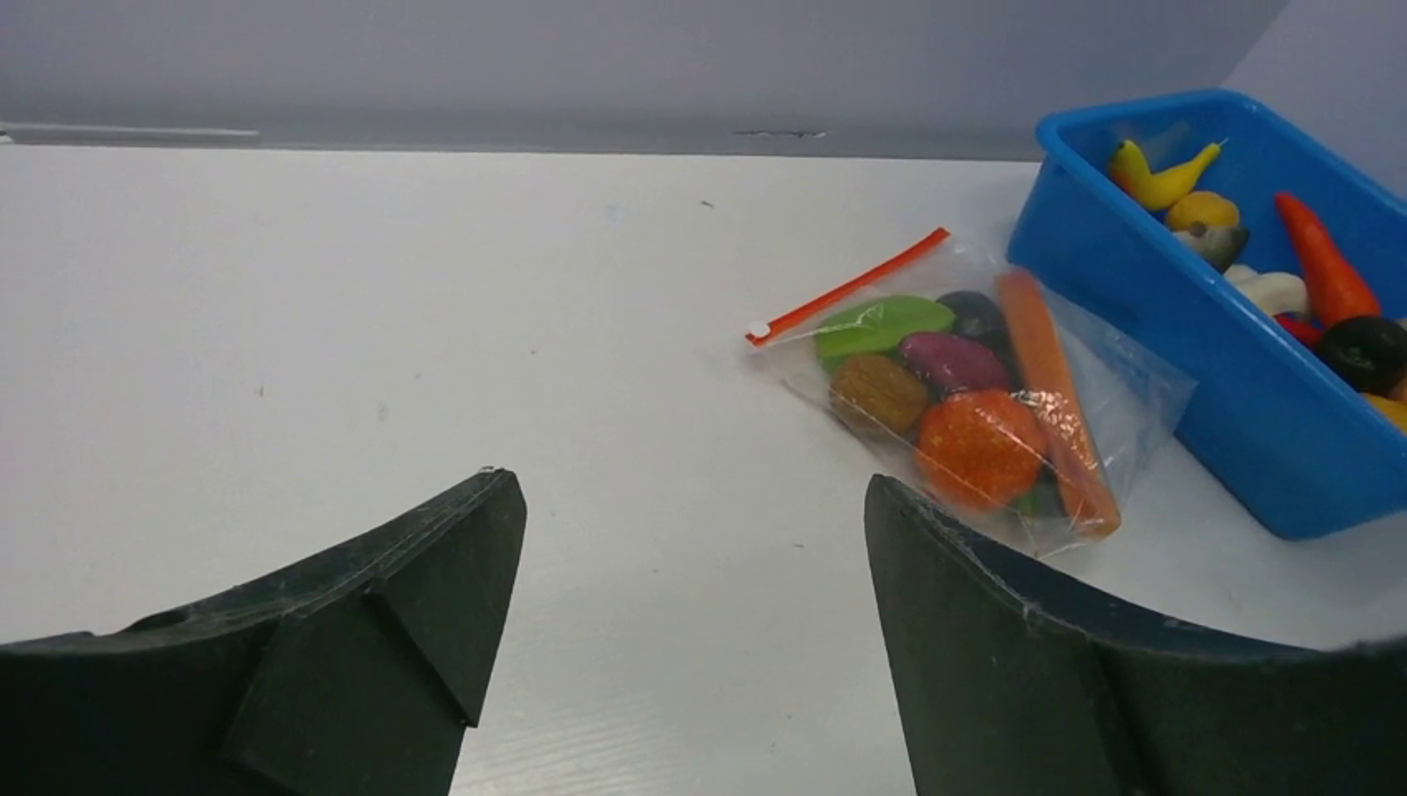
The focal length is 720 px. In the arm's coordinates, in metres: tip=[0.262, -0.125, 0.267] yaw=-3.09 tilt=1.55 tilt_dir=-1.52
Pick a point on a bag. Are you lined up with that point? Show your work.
Bag: pixel (1012, 407)
Where the gripper would land if lowered vertically: (604, 758)
Error right in the image ~ 0.233 m
Error up in the image ~ 0.202 m
Image right, in the arm's axes = (cos(yaw), sin(yaw)) = (cos(-3.09), sin(-3.09)) = (-0.999, -0.052)
Image up, in the arm's axes = (-sin(yaw), cos(yaw)) = (0.052, -0.999)
Move = error right * image right + error up * image up = 0.233 * (-0.999, -0.052) + 0.202 * (0.052, -0.999) = (-0.222, -0.214) m
New position = tip + move = (0.262, -0.125) + (-0.222, -0.214) = (0.040, -0.339) m
Length of the move = sqrt((-0.222)**2 + (-0.214)**2) = 0.308 m
Lined up (within 0.02 m)? 0.308 >= 0.02, so no
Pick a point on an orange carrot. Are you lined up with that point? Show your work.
Orange carrot: pixel (1087, 496)
Where the gripper would land if lowered vertically: (604, 758)
Error right in the image ~ 0.267 m
Error up in the image ~ 0.142 m
Image right, in the arm's axes = (cos(yaw), sin(yaw)) = (cos(-3.09), sin(-3.09)) = (-0.999, -0.052)
Image up, in the arm's axes = (-sin(yaw), cos(yaw)) = (0.052, -0.999)
Move = error right * image right + error up * image up = 0.267 * (-0.999, -0.052) + 0.142 * (0.052, -0.999) = (-0.259, -0.156) m
New position = tip + move = (0.262, -0.125) + (-0.259, -0.156) = (0.003, -0.281) m
Length of the move = sqrt((-0.259)**2 + (-0.156)**2) = 0.302 m
Lined up (within 0.02 m)? 0.302 >= 0.02, so no
